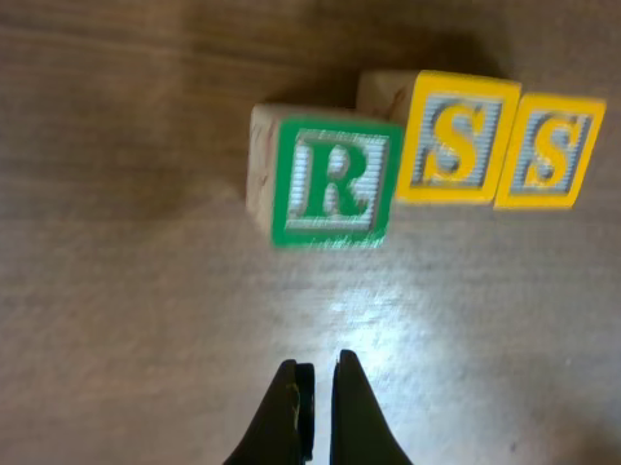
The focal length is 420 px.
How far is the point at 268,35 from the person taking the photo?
0.109 meters

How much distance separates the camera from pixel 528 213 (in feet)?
0.524

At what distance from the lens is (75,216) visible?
0.110 metres

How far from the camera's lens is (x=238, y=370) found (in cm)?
14.3

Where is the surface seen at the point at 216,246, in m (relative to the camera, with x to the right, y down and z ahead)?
(-0.028, 0.004, 0.125)

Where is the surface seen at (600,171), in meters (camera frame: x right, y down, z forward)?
(0.114, -0.024, 0.164)

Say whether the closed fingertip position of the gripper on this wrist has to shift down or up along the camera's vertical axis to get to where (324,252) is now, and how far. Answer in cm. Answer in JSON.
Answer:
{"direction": "up", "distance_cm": 2.7}

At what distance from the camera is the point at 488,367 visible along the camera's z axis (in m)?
0.184

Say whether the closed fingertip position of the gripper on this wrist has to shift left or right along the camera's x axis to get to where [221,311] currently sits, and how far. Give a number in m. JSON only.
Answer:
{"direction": "left", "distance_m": 0.026}

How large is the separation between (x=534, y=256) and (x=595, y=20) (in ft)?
0.282

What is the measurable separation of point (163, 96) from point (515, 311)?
158 millimetres

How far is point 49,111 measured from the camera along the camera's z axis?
3.93 inches

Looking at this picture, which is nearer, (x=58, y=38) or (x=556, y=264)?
(x=58, y=38)

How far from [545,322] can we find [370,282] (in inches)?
3.69

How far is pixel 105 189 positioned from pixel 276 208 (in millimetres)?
49

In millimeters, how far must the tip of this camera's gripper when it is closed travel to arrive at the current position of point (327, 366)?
62

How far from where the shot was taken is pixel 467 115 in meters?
0.101

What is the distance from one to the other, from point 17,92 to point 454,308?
15.5 cm

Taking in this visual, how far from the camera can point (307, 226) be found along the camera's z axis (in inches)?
3.84

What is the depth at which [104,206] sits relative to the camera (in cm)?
11.1

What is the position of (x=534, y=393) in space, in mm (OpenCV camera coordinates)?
(108, 78, 202)

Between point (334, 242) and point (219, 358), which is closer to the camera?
point (334, 242)

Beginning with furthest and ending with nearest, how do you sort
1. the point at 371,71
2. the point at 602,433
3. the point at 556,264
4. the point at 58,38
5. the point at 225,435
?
the point at 602,433
the point at 556,264
the point at 225,435
the point at 371,71
the point at 58,38

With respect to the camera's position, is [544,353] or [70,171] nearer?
[70,171]

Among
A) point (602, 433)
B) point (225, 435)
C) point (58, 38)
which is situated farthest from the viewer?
point (602, 433)

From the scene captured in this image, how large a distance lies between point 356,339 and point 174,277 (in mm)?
70

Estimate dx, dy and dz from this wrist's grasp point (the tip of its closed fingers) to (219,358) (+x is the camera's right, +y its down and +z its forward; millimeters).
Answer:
(-29, 8, 44)
